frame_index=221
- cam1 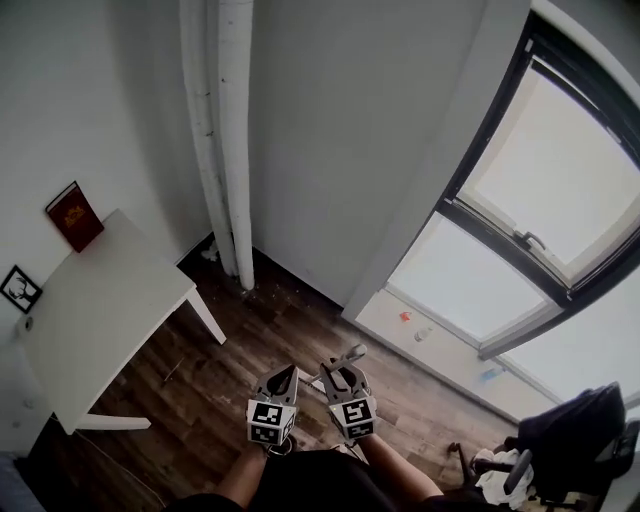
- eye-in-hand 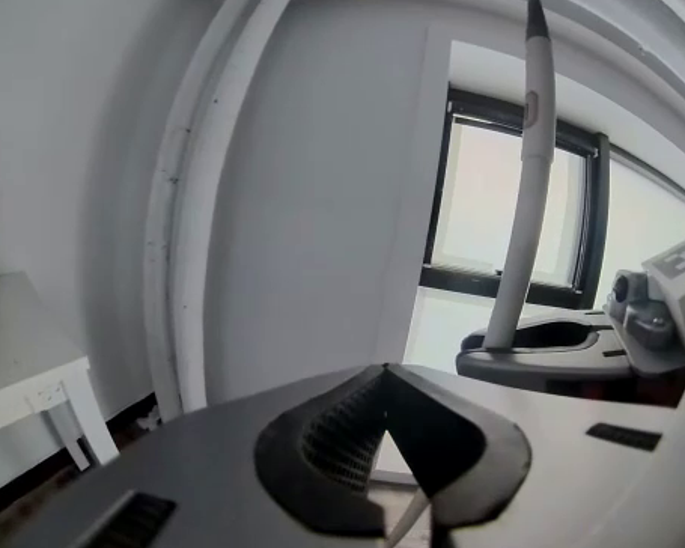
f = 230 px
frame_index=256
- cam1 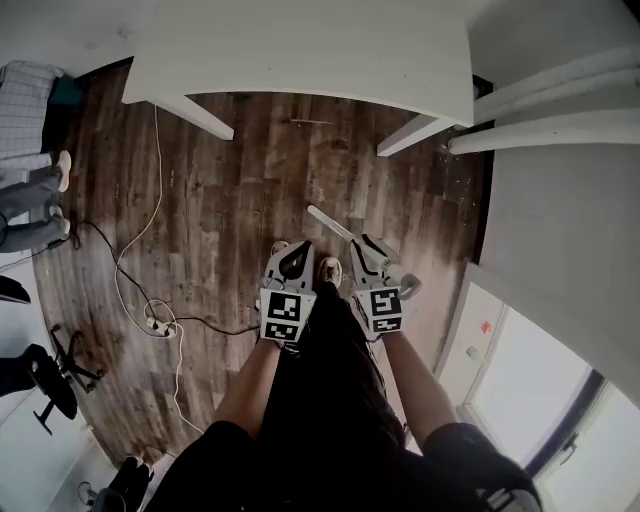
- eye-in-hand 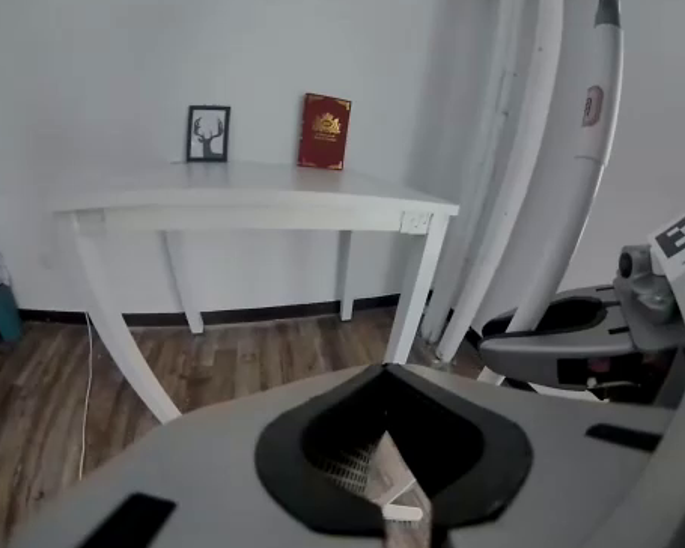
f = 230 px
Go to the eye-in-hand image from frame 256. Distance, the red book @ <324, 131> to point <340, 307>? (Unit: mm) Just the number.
805
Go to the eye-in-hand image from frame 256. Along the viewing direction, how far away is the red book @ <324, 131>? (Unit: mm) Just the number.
734
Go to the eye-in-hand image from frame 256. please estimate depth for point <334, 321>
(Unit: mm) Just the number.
1153
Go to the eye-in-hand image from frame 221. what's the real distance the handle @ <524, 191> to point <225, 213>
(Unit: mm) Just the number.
902
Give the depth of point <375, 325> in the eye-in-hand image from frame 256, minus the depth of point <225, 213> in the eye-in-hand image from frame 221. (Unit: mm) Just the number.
348
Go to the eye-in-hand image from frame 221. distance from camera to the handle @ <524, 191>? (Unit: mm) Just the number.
107
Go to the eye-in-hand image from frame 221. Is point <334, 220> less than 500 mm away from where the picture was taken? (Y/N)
N
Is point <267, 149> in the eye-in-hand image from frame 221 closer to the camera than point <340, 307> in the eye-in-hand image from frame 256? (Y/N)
Y
